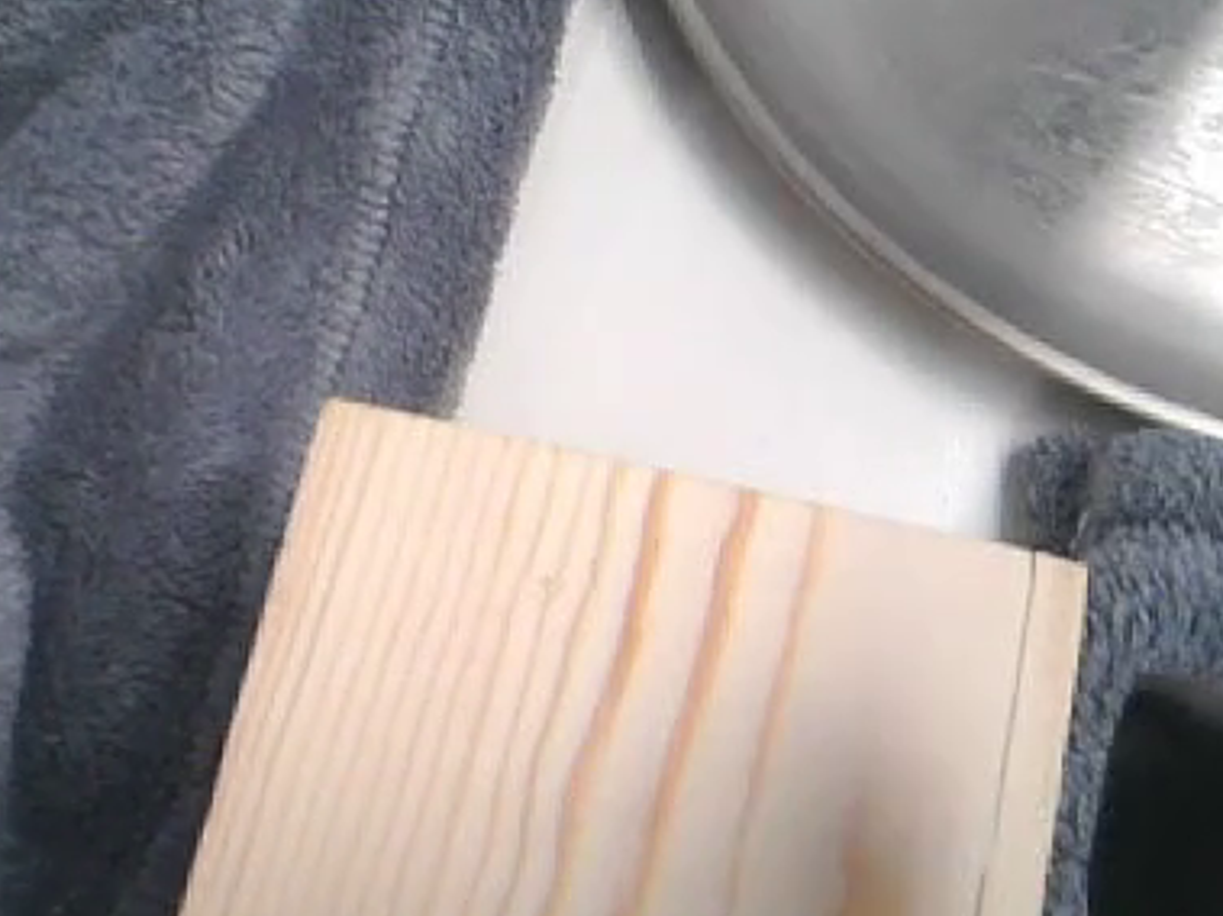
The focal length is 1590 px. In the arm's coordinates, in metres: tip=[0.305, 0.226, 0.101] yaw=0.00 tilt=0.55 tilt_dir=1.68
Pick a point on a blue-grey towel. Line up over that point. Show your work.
Blue-grey towel: pixel (85, 198)
Spot straight below the gripper: (499, 838)
Gap right in the image ≈ -0.063 m
Gap up in the image ≈ 0.085 m
Image right, in the arm's axes = (cos(yaw), sin(yaw)) = (cos(0.00), sin(0.00)) = (1.000, 0.000)
Image up, in the arm's axes = (-sin(yaw), cos(yaw)) = (0.000, 1.000)
Move = gap right × image right + gap up × image up = -0.063 × (1.000, 0.000) + 0.085 × (0.000, 1.000) = (-0.063, 0.085) m
Target = tip + move = (0.305, 0.226) + (-0.063, 0.085) = (0.242, 0.311) m
Distance to move = √((-0.063)² + 0.085²) = 0.106 m
Lined up to begin with (within 0.02 m)? 0.106 ≥ 0.02, so no
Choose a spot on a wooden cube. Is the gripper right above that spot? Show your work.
Wooden cube: pixel (627, 872)
Spot straight below the gripper: (499, 838)
Gap right in the image ≈ 0.012 m
Gap up in the image ≈ -0.003 m
Image right, in the arm's axes = (cos(yaw), sin(yaw)) = (cos(0.00), sin(0.00)) = (1.000, 0.000)
Image up, in the arm's axes = (-sin(yaw), cos(yaw)) = (0.000, 1.000)
Move = gap right × image right + gap up × image up = 0.012 × (1.000, 0.000) + (-0.003) × (0.000, 1.000) = (0.012, -0.003) m
Target = tip + move = (0.305, 0.226) + (0.012, -0.003) = (0.317, 0.223) m
Distance to move = √(0.012² + (-0.003)²) = 0.012 m
Lined up (within 0.02 m)? 0.012 < 0.02, so yes
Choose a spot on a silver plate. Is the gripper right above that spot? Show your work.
Silver plate: pixel (1082, 40)
Spot straight below the gripper: (499, 838)
Gap right in the image ≈ 0.090 m
Gap up in the image ≈ 0.120 m
Image right, in the arm's axes = (cos(yaw), sin(yaw)) = (cos(0.00), sin(0.00)) = (1.000, 0.000)
Image up, in the arm's axes = (-sin(yaw), cos(yaw)) = (0.000, 1.000)
Move = gap right × image right + gap up × image up = 0.090 × (1.000, 0.000) + 0.120 × (0.000, 1.000) = (0.090, 0.120) m
Target = tip + move = (0.305, 0.226) + (0.090, 0.120) = (0.395, 0.346) m
Distance to move = √(0.090² + 0.120²) = 0.150 m
Lined up (within 0.02 m)? 0.150 ≥ 0.02, so no
